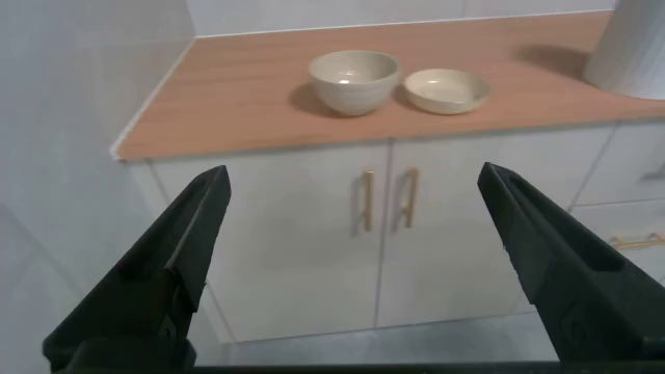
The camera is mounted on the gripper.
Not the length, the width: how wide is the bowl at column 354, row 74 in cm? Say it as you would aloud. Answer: Twelve centimetres.
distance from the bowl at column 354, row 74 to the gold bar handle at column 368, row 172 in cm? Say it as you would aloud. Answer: Eighteen centimetres.
